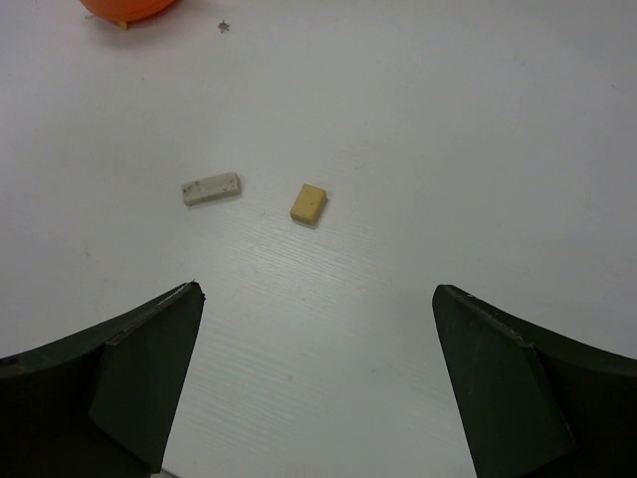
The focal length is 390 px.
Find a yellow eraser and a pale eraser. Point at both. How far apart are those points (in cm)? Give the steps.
Yellow eraser: at (311, 201), depth ≈ 34.5 cm
Pale eraser: at (220, 186), depth ≈ 36.4 cm
Gap across the image ≈ 8.6 cm
Depth gap = 36.4 − 34.5 = 1.9 cm
Straight-line distance = √(gap across the image² + depth gap²) = √(8.6² + 1.9²) = 8.8 cm
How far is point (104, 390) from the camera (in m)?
0.084
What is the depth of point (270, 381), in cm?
29.7
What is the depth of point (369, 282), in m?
0.320
